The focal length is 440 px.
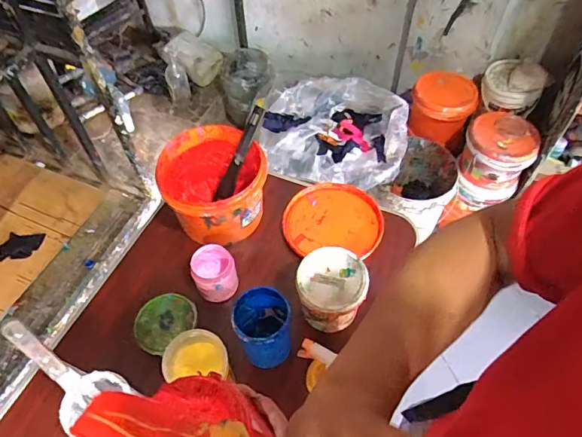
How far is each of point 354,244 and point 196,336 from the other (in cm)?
41.8

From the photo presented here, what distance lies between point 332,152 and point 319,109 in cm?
20.0

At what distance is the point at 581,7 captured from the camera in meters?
1.295

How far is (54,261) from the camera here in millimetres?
1629

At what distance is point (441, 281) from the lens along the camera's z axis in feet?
1.239

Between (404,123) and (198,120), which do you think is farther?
(198,120)

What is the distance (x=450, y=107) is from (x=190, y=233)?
1015 mm

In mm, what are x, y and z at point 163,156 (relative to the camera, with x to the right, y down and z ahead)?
(-270, -132, 923)

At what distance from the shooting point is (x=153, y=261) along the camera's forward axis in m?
0.969

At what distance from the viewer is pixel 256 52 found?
6.625ft

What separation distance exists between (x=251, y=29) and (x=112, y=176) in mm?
889

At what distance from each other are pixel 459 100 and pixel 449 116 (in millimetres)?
71

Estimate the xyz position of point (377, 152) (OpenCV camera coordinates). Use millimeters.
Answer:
(297, -226, 1493)

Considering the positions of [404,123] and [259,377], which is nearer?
[259,377]

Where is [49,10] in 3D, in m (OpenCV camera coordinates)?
(-0.672, -0.579, 1.211)

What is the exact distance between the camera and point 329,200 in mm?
1015

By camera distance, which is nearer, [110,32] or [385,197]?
[385,197]

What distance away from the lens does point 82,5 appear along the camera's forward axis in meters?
2.263

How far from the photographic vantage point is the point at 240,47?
1.976 meters

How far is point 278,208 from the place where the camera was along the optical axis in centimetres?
107.9

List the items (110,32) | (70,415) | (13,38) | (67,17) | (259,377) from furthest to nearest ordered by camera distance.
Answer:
(110,32) → (13,38) → (67,17) → (259,377) → (70,415)

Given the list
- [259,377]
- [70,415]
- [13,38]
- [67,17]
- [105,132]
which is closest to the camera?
[70,415]

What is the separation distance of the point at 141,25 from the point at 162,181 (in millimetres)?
1589
